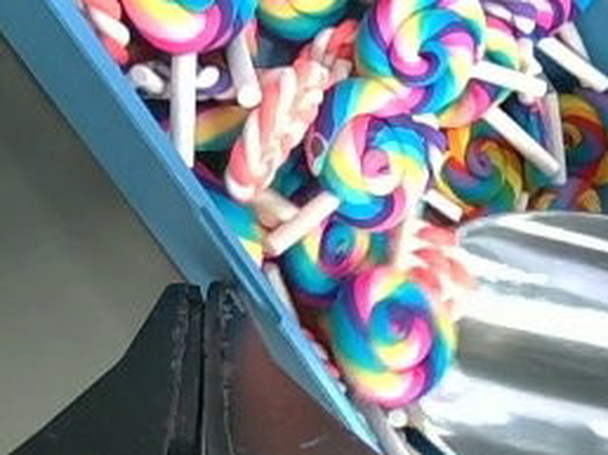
range to the point at (260, 248) (centimeters) ... 15.2
the point at (288, 196) camera distance (centimeters) ... 15.5
the point at (31, 10) distance to camera (centimeters) ... 11.6
